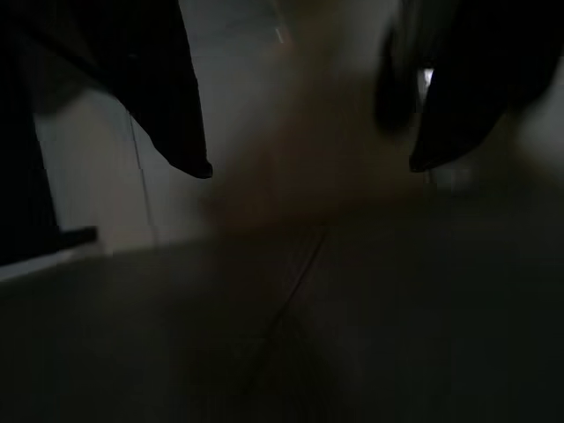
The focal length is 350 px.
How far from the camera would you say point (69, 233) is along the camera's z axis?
769mm

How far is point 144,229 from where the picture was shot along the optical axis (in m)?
0.75

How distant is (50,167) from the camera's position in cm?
80.6

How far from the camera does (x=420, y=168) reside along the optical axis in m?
0.11

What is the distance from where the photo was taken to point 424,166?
0.362 ft

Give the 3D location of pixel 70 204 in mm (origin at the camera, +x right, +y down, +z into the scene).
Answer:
(-492, -30, 808)

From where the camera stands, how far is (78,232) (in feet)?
2.55

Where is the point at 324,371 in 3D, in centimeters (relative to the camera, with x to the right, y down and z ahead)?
(1.2, 4.2, 9.5)

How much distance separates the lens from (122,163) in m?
0.76

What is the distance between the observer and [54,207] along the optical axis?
2.657 ft

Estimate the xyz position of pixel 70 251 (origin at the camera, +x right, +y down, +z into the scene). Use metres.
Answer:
(-0.449, 0.073, 0.737)

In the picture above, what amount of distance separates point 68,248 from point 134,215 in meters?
0.15

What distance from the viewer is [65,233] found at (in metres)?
0.76
